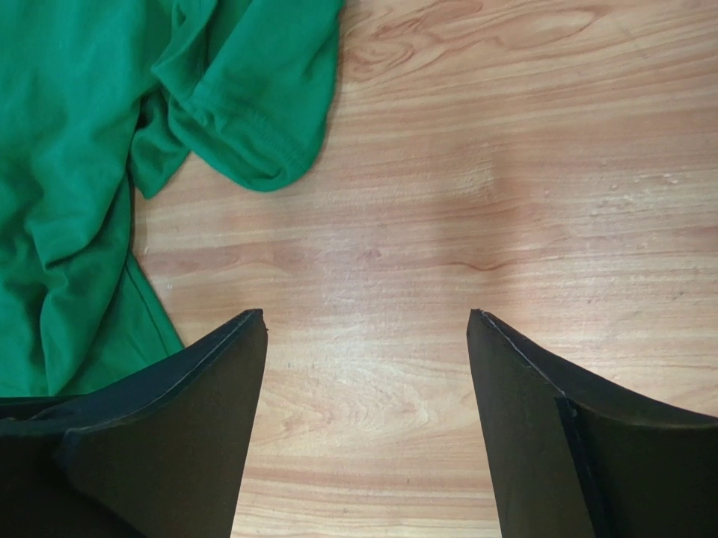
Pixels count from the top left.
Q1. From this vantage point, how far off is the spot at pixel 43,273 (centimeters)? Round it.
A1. 32

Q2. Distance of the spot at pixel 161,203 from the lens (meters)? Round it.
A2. 0.29

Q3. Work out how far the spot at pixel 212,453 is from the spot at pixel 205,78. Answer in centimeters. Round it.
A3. 19

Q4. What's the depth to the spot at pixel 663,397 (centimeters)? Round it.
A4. 24

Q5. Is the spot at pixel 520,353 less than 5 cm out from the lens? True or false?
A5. false

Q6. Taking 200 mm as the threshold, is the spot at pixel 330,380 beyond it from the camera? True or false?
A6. true

